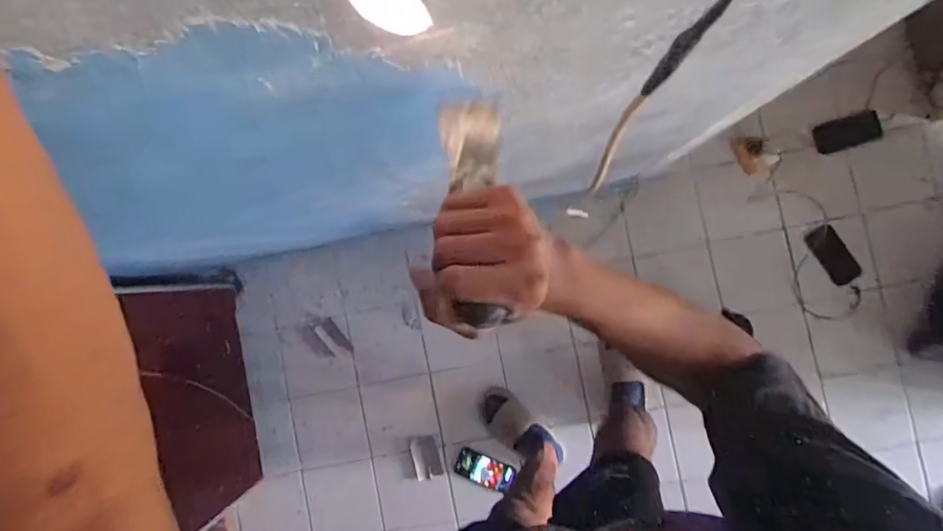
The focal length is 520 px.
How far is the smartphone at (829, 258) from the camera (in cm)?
137.1
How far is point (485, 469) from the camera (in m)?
1.441
